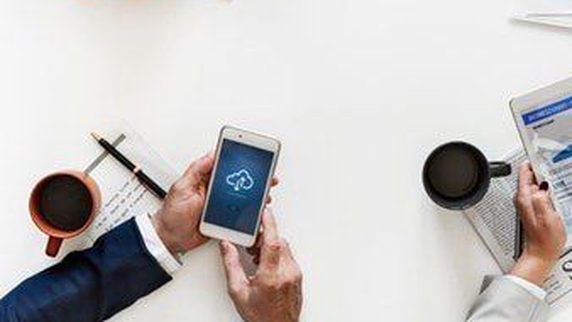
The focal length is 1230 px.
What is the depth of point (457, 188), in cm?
152.1
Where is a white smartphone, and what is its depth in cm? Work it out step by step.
Pixel: (239, 185)
Edges: (225, 239), (251, 133)
Span in the image = √((251 − 225)² + (239 − 133)²) = 109 px
True span ≈ 13.6 cm
Distance from the camera = focal length × true span / span in the image = 1230 × 13.6 / 109 = 153.5 cm
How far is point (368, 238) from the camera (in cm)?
155.7
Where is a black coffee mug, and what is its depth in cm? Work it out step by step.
Pixel: (459, 175)
Edges: (423, 182), (510, 166)
Span in the image = √((510 − 423)² + (182 − 166)²) = 88 px
True span ≈ 10.8 cm
Distance from the camera = focal length × true span / span in the image = 1230 × 10.8 / 88 = 151.0 cm
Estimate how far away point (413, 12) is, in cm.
157.8
